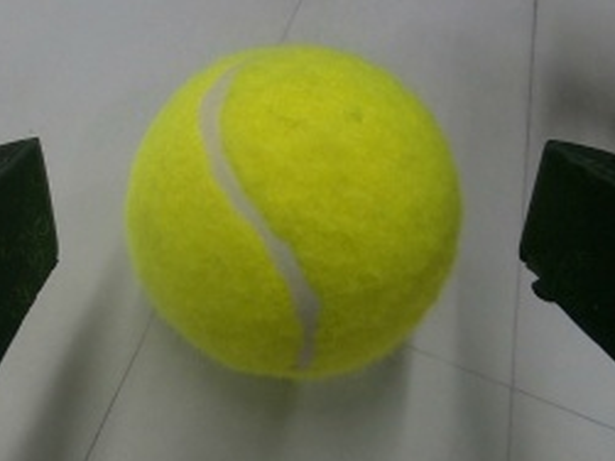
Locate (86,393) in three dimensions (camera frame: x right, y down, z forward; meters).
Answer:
(-0.048, 0.036, 0.113)

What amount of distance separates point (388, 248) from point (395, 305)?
0.035 ft

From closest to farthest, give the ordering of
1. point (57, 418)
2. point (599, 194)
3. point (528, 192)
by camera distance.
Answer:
point (599, 194) → point (57, 418) → point (528, 192)

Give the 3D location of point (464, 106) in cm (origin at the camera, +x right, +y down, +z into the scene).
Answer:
(5.6, -4.5, 19.8)

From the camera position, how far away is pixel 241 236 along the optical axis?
0.080 m

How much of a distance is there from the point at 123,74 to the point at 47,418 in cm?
10.3

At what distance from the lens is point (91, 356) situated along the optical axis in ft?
0.385

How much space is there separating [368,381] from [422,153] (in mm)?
66

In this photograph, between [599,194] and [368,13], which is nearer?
[599,194]

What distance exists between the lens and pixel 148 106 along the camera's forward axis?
158 mm

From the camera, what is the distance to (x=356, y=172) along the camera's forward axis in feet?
0.269

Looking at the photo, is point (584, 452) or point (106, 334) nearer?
point (106, 334)

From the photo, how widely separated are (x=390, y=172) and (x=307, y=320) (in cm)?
2.7

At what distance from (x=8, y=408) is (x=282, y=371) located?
0.202 ft

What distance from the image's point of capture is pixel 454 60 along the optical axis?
0.691 feet

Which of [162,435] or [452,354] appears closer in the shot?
[162,435]

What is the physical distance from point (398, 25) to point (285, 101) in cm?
14.7

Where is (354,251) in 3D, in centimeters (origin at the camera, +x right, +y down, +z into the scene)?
(0.7, 0.3, 8.2)

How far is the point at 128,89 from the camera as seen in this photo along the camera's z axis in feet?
0.520

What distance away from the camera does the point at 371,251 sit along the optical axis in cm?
8.3

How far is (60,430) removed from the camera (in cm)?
10.8

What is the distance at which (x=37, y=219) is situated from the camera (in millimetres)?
85

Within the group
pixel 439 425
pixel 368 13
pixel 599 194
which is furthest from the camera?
pixel 368 13
